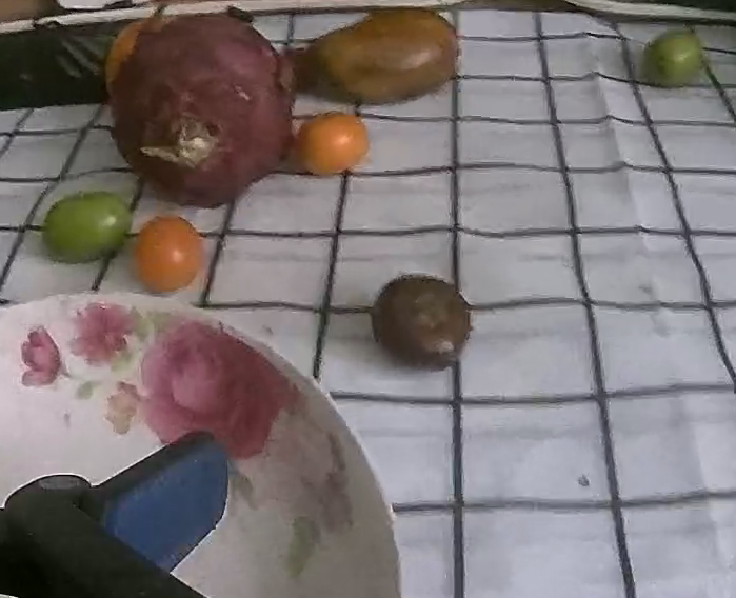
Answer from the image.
From the camera's viewpoint, the closer of the spot at pixel [429, 302] and the spot at pixel [609, 516] is the spot at pixel [609, 516].
The picture puts the spot at pixel [310, 385] at a depth of 21.9cm.
The spot at pixel [341, 519] has a depth from the camera of 20.5cm.
As far as I can tell, the spot at pixel [106, 124] is 38.4cm from the camera.
